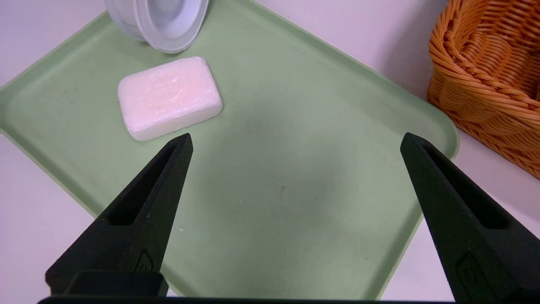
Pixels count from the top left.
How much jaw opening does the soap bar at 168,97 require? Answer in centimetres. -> 8.5
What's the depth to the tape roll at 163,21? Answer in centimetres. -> 26.4
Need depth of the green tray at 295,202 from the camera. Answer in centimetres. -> 24.0
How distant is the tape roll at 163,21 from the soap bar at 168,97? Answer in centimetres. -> 8.3
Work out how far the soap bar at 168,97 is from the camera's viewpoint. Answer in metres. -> 0.242
